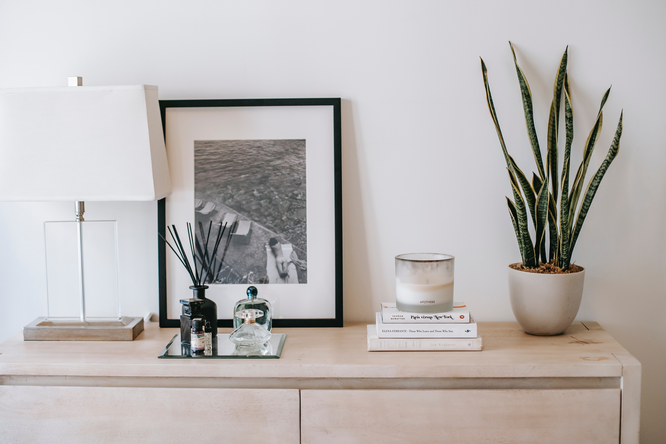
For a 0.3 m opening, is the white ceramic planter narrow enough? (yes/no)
Yes.
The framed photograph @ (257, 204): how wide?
0.44 m.
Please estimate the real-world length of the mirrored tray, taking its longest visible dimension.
0.26 m.
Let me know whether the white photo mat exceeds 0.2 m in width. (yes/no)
Yes.
